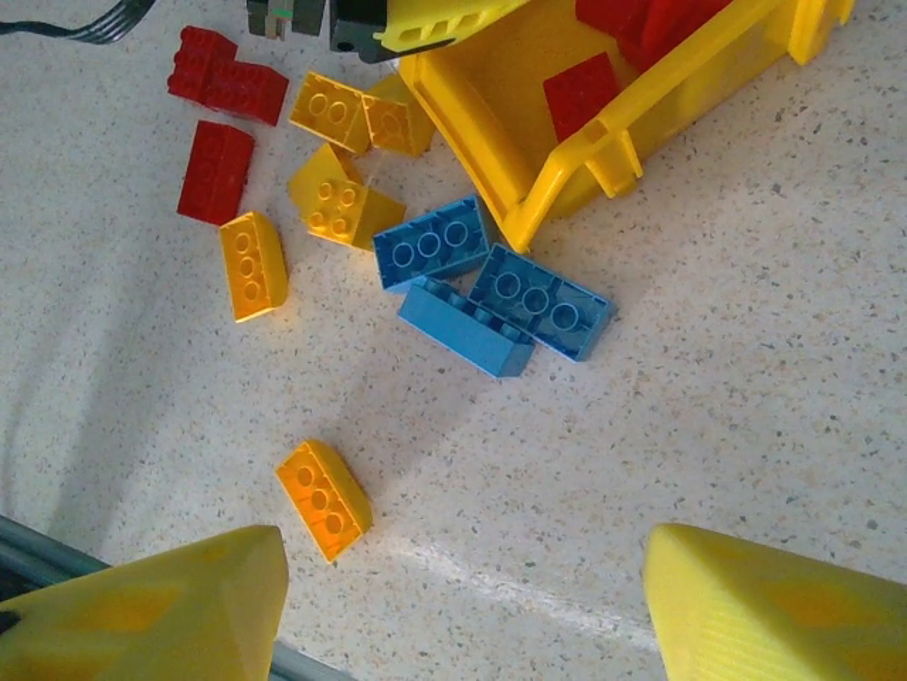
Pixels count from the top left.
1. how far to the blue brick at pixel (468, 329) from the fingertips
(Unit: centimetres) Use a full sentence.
Measured from the fingertips, the blue brick at pixel (468, 329) is 17.9 cm away.
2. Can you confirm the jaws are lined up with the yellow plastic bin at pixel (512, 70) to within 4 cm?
No
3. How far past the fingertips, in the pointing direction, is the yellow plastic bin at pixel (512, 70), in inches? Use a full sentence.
The along-axis distance from the fingertips to the yellow plastic bin at pixel (512, 70) works out to 10.0 in.
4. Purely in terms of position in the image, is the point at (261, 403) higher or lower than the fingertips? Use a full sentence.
The point at (261, 403) is higher in the image.
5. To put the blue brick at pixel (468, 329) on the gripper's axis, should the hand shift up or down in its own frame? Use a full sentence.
To aim directly at the blue brick at pixel (468, 329), the end effector must shift, in its own frame, down.
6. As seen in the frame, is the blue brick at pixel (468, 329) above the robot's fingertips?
Yes.
